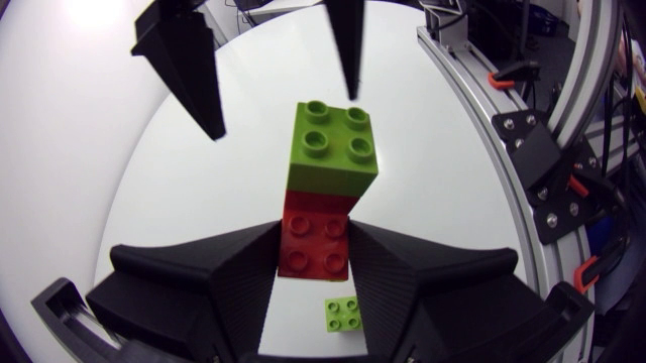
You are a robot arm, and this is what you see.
1. Where along the depth axis is the red brick at (315, 242), counting from the camera?
(1) 0.10 m (2) 0.15 m
(1) 0.10 m
2. What distance separates the spot at (278, 228) from the camera?
(1) 0.10 m (2) 0.35 m (3) 0.18 m
(1) 0.10 m
3. Which one is closer to the lens, the spot at (280, 259) or the spot at (379, 30), in this image?
(1) the spot at (280, 259) (2) the spot at (379, 30)
(1) the spot at (280, 259)
4. Tell me the distance from the viewpoint to the spot at (425, 111).
(1) 0.56 m (2) 2.01 m (3) 0.29 m (4) 1.06 m
(3) 0.29 m
5. So how far is the spot at (278, 228) from the red brick at (315, 242) in metres? No need to be exact.
0.02 m
6. How far is it from the spot at (280, 259) over to the spot at (425, 111)?
(1) 0.29 m (2) 0.15 m (3) 0.57 m
(1) 0.29 m
